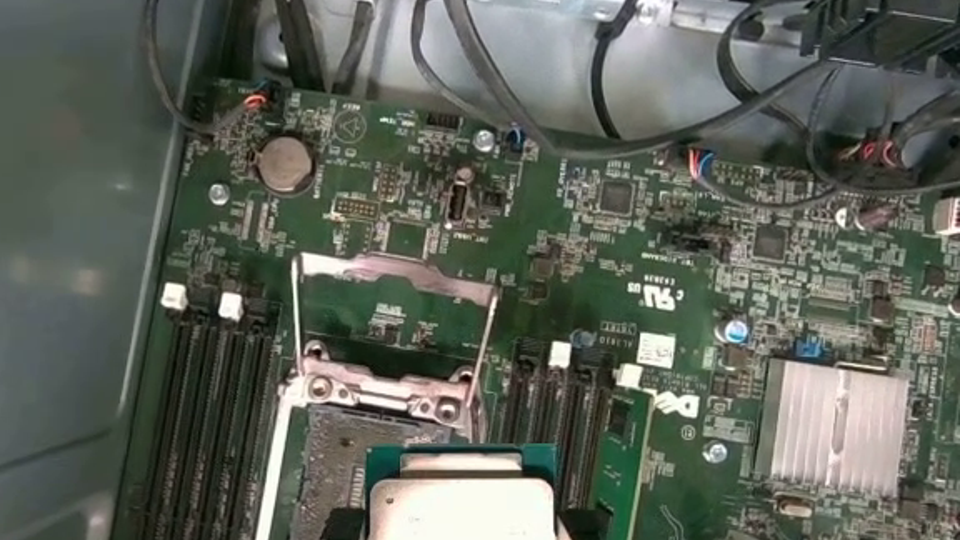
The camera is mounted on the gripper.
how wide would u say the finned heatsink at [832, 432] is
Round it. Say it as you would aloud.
Five centimetres.

